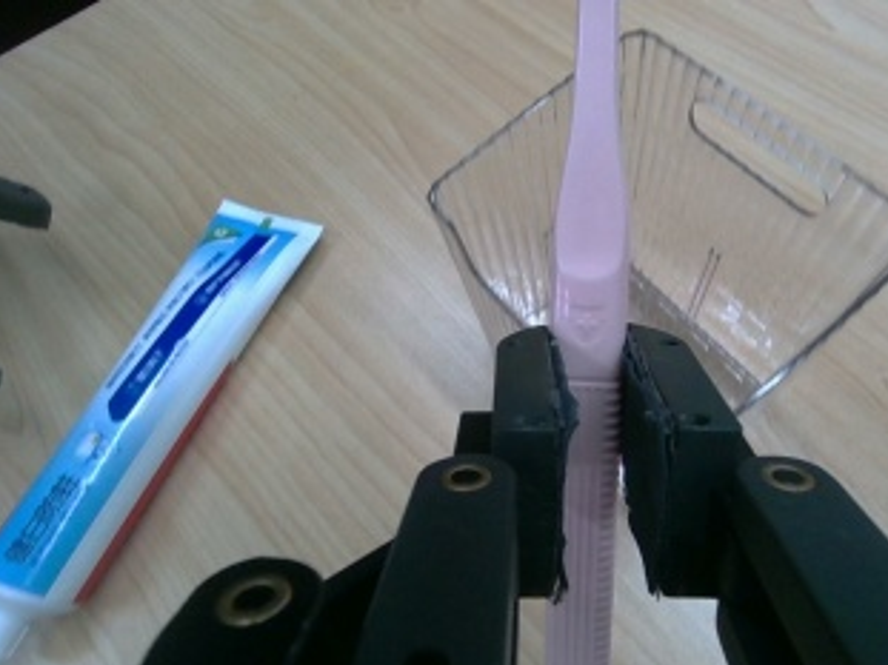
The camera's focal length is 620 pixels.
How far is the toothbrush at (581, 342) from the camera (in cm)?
10.0
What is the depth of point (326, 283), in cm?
30.2
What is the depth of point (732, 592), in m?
0.074
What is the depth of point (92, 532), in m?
0.230
